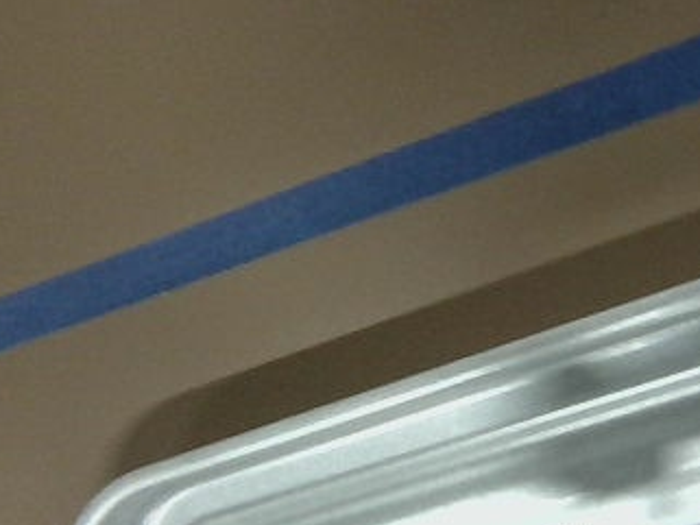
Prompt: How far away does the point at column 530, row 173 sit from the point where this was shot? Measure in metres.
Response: approximately 0.169 m

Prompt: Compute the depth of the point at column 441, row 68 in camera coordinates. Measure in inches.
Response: approximately 6.8 in

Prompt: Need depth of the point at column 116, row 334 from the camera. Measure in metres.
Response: approximately 0.203 m

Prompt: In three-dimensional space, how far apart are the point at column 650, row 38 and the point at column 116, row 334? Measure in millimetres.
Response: approximately 115 mm

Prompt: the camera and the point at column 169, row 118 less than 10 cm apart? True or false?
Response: false

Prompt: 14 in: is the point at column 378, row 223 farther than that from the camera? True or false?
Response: false

